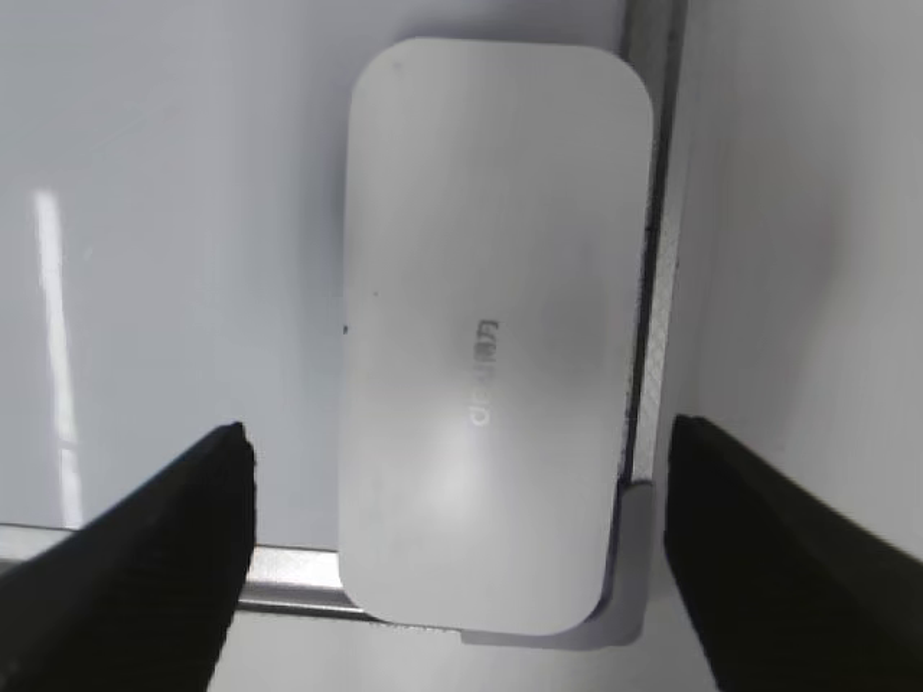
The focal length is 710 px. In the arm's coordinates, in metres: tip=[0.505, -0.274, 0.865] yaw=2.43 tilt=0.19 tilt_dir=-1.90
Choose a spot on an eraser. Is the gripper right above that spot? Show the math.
Eraser: pixel (491, 338)
Spot straight below the gripper: (466, 400)
Gap right in the image ≈ 0.005 m
Gap up in the image ≈ 0.014 m
Image right, in the arm's axes = (cos(yaw), sin(yaw)) = (cos(2.43), sin(2.43)) = (-0.757, 0.653)
Image up, in the arm's axes = (-sin(yaw), cos(yaw)) = (-0.653, -0.757)
Move = gap right * image right + gap up * image up = 0.005 * (-0.757, 0.653) + 0.014 * (-0.653, -0.757) = (-0.013, -0.007) m
Target = tip + move = (0.505, -0.274) + (-0.013, -0.007) = (0.492, -0.281) m
Length of the move = sqrt((-0.013)^2 + (-0.007)^2) = 0.015 m
Lined up (within 0.02 m)? 0.015 < 0.02, so yes
